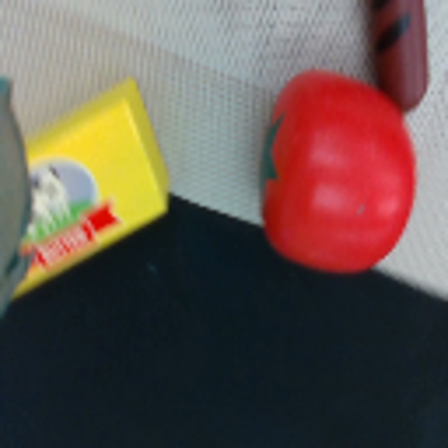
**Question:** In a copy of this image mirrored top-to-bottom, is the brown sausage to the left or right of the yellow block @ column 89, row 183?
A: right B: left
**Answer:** A

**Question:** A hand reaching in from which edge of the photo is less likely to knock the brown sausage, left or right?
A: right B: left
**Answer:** B

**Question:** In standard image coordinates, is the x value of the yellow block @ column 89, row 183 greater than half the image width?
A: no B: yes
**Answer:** A

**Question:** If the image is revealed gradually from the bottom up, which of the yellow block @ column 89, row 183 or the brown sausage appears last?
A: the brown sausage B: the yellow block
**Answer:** A

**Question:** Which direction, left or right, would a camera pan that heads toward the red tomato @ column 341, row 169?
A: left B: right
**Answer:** B

